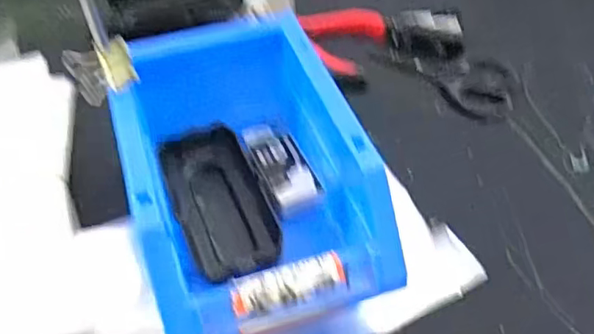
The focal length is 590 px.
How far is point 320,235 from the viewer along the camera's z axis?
0.350m

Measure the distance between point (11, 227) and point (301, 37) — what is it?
21.0cm

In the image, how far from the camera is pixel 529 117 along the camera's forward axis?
436 mm

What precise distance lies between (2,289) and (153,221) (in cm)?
11.5

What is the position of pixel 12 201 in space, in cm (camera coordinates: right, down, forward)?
(-17.6, 2.1, 36.4)

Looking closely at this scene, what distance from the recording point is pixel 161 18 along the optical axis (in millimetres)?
489

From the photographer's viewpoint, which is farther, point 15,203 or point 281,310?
point 15,203

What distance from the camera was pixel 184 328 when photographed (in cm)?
27.5

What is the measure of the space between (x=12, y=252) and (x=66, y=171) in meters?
0.072

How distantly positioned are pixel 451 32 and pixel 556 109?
101mm

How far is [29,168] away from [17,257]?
6.7cm

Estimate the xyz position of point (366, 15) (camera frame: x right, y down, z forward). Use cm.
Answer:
(5.8, -12.7, 49.3)

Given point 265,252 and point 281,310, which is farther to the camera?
point 265,252

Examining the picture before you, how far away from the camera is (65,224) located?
0.367m

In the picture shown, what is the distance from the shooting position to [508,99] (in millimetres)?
441

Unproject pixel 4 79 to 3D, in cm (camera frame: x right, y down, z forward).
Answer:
(-21.2, -6.3, 42.5)

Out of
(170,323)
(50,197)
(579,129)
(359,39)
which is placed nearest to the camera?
(170,323)

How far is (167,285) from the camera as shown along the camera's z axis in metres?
0.275

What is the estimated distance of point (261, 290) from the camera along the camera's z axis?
28.9 centimetres

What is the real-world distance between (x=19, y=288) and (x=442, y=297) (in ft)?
0.793

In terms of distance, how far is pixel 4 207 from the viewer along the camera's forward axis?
14.16 inches

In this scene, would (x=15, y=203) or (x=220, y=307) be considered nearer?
(x=220, y=307)

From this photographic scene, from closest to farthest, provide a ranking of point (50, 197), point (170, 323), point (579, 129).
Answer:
point (170, 323) < point (50, 197) < point (579, 129)
